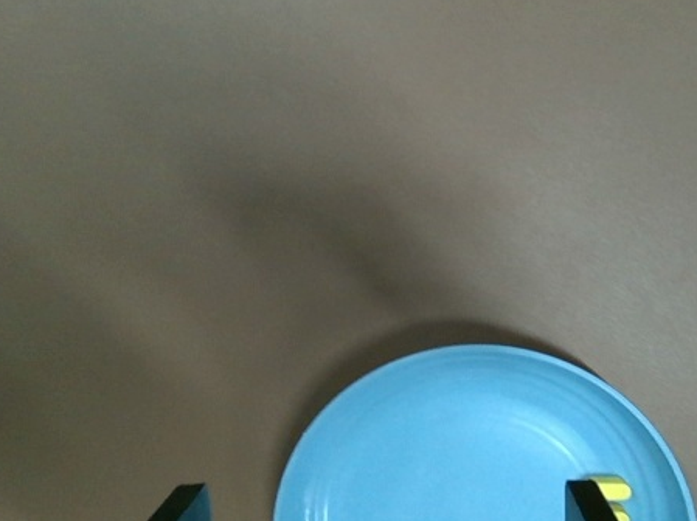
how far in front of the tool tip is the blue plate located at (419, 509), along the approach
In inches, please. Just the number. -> 5.0
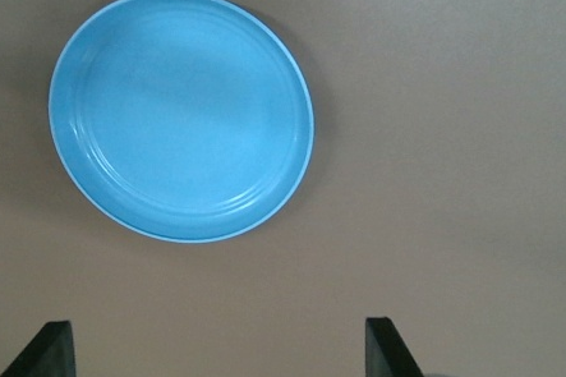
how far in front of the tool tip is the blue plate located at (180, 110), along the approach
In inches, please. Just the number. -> 8.9
